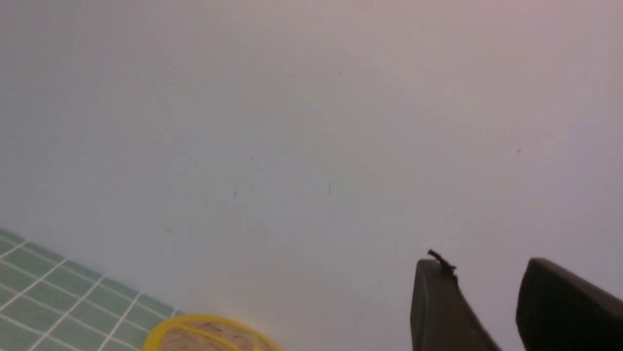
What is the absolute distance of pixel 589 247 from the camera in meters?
0.550

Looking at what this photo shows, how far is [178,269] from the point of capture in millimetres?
554

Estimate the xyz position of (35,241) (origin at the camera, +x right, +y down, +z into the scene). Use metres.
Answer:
(-0.328, 0.071, 0.521)

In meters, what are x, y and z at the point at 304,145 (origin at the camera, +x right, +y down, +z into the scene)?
(-0.011, -0.041, 0.510)

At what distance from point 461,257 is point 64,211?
1.590 feet

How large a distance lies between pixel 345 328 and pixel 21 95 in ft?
1.577

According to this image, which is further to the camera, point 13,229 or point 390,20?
point 13,229

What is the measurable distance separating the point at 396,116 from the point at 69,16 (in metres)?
0.372

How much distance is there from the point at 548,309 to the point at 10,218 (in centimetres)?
58.9

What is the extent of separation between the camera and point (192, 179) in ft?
1.733

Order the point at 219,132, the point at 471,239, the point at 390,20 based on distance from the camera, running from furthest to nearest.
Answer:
the point at 471,239 > the point at 219,132 > the point at 390,20

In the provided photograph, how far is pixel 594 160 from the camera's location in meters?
0.520

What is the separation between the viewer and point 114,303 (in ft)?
1.603

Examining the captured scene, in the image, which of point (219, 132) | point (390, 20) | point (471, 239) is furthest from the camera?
point (471, 239)

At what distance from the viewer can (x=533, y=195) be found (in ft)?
1.737

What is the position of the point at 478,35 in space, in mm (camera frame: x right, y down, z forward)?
(176, -156, 474)

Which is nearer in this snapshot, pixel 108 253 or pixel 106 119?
pixel 106 119

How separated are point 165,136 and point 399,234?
12.00 inches

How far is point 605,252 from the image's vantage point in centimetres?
55.1

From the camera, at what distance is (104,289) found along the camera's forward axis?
503 millimetres

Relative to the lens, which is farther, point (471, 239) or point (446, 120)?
point (471, 239)

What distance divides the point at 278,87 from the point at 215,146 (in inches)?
3.97

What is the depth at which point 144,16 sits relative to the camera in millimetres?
474
